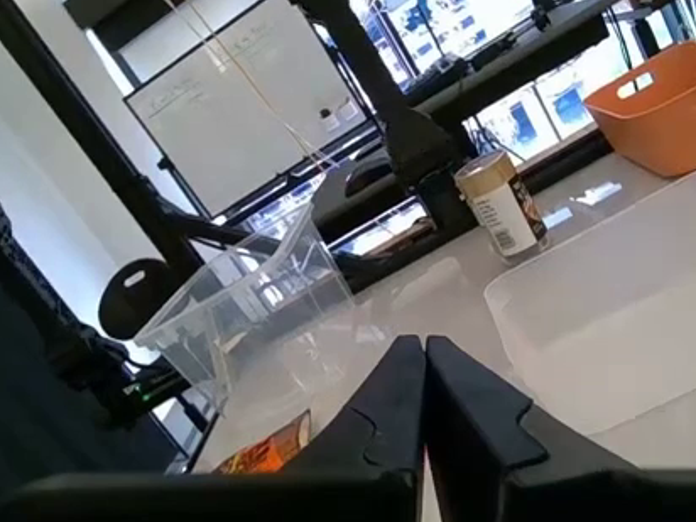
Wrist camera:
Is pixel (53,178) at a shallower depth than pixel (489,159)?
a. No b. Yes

a. No

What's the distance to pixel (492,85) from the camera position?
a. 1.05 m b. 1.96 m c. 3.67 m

a. 1.05 m

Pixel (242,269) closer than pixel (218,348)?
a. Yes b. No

b. No

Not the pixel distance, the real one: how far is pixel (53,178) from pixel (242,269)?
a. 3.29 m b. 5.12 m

a. 3.29 m

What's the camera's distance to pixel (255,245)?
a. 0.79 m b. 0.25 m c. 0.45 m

a. 0.79 m

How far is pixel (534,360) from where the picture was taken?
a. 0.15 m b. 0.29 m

b. 0.29 m

